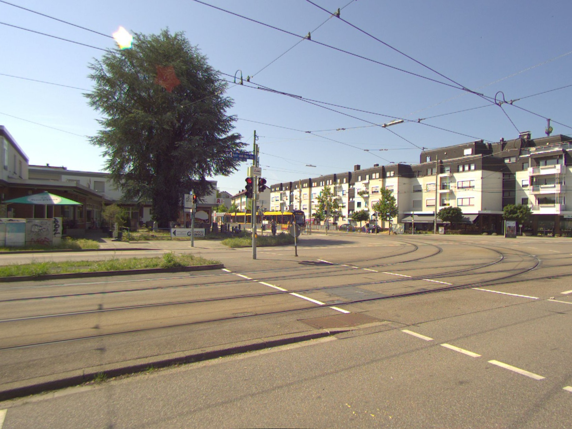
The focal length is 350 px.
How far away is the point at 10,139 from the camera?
25.1 m

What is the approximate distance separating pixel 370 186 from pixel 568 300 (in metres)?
66.9

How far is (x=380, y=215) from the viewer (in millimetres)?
59089

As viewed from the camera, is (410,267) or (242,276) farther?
(410,267)

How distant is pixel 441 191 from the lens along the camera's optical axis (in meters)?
63.3

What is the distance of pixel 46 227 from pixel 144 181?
18.0 metres

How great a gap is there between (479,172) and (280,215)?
32960 mm

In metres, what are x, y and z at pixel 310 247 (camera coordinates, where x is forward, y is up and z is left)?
(19.80, -1.80, -1.39)

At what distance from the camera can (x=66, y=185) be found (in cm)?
2576

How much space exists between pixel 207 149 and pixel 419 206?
48397mm

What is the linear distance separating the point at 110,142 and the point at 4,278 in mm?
23562

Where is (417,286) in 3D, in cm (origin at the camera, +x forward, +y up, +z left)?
(848, -165, -314)

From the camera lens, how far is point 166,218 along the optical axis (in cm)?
3370

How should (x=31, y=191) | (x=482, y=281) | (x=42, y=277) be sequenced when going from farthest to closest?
(x=31, y=191) > (x=482, y=281) > (x=42, y=277)

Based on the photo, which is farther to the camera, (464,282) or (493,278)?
(493,278)

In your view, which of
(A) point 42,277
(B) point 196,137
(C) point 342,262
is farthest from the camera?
(B) point 196,137

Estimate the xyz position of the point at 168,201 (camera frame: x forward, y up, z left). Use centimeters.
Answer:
(3388, 119, 1137)

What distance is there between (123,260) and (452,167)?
6193cm

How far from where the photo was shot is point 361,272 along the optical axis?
10458 mm

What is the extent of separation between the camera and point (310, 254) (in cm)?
1514

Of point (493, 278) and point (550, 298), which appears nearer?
point (550, 298)

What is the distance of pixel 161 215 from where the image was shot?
33.8 metres

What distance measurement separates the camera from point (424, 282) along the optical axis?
8.92 metres
